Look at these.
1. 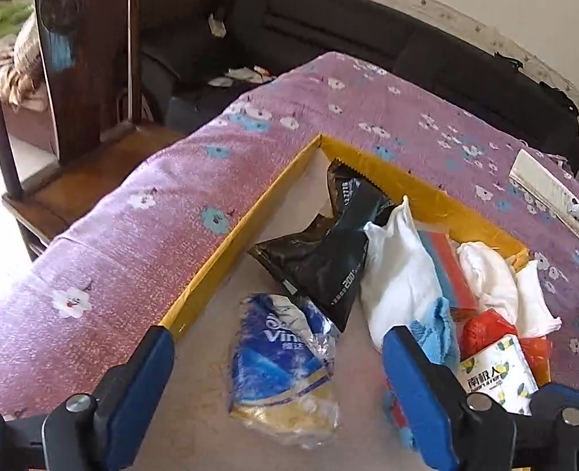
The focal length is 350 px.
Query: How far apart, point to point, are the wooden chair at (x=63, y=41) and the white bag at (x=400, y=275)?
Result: I get 69.0 cm.
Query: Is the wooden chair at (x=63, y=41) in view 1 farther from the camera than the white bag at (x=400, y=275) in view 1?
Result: yes
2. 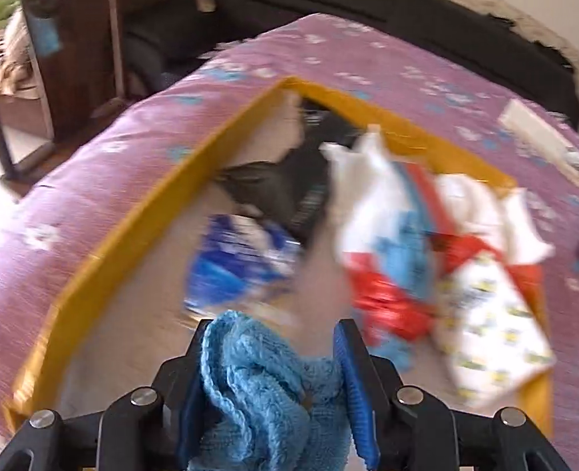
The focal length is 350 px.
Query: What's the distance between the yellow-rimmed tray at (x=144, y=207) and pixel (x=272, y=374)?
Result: 10.6 cm
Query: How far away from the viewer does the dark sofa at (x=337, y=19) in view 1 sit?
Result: About 133.1 cm.
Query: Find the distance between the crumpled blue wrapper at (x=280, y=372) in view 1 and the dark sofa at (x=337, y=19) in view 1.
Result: approx 157.4 cm
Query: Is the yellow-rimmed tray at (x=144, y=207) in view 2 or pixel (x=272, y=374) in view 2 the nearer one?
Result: Pixel (x=272, y=374) in view 2 is in front.
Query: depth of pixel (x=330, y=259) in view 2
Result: 21.4 cm, roughly.
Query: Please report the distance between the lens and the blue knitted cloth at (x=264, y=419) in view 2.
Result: I'd say 8.0 cm.
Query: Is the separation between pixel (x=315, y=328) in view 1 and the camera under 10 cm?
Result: no
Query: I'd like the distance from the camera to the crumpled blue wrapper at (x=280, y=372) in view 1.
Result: I'd say 14.9 cm.
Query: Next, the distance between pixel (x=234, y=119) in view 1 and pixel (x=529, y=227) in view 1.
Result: approx 40.4 cm
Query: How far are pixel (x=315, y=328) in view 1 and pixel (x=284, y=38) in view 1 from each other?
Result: The distance is about 150.8 cm.
